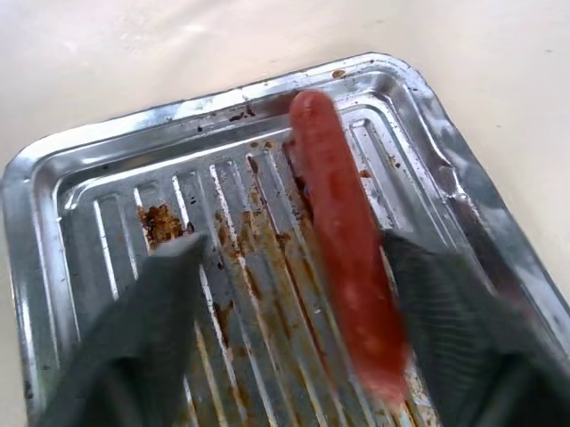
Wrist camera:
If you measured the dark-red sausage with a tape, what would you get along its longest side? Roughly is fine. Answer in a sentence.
That's around 96mm.
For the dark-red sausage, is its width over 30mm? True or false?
false
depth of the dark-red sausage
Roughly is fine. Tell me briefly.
98mm.
